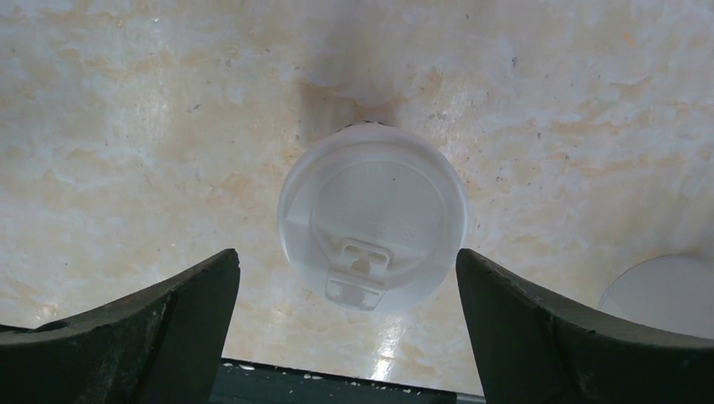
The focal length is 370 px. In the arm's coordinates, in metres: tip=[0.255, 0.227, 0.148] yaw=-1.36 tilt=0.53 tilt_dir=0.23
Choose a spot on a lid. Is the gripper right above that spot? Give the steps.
Lid: pixel (373, 206)
Spot straight below the gripper: (348, 241)
Offset right in the picture ≈ 0.011 m
Offset up in the picture ≈ 0.016 m
Picture right, in the arm's axes = (cos(yaw), sin(yaw)) = (cos(-1.36), sin(-1.36)) = (0.209, -0.978)
Picture up, in the arm's axes = (-sin(yaw), cos(yaw)) = (0.978, 0.209)
Move = offset right × picture right + offset up × picture up = 0.011 × (0.209, -0.978) + 0.016 × (0.978, 0.209) = (0.018, -0.007) m
New position = tip + move = (0.255, 0.227) + (0.018, -0.007) = (0.273, 0.220) m
Distance to move = √(0.018² + (-0.007)²) = 0.019 m
Lined up (within 0.02 m)? 0.019 < 0.02, so yes
